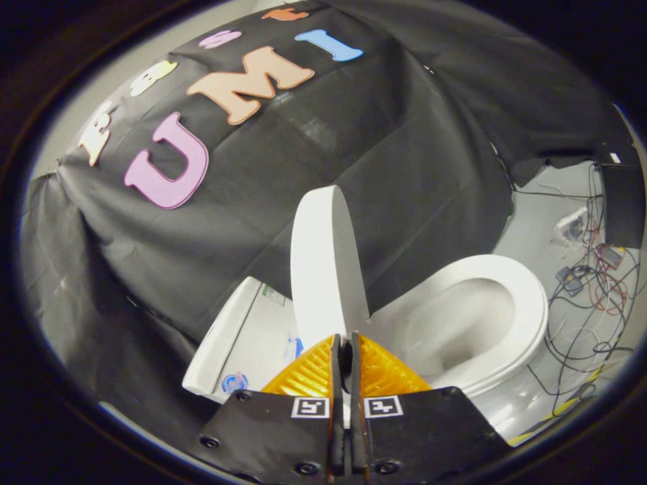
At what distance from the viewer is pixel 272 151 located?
592 mm

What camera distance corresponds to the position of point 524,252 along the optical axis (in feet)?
1.85

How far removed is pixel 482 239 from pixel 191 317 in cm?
116.0

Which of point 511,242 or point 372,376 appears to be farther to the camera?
point 511,242

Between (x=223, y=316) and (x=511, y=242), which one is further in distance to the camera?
(x=511, y=242)

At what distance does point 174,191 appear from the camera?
22.30 inches

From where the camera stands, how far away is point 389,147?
0.65m

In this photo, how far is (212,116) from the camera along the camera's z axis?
1.623 feet

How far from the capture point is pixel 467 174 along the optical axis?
695 mm

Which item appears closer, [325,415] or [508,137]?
[325,415]

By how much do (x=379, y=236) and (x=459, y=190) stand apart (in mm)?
395

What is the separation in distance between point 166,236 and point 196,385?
562mm

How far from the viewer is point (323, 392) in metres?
0.07

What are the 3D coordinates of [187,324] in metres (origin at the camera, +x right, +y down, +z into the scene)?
(-0.493, 0.317, 0.620)

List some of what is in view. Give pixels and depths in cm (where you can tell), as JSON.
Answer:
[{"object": "toilet lid", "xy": [324, 259]}, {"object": "bowl", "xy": [458, 323]}, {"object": "tank", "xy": [243, 337], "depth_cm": 32.0}]

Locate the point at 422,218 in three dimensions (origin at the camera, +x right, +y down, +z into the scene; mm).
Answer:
(341, -99, 712)

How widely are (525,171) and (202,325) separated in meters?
1.62

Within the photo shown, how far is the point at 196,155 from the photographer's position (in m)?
0.54
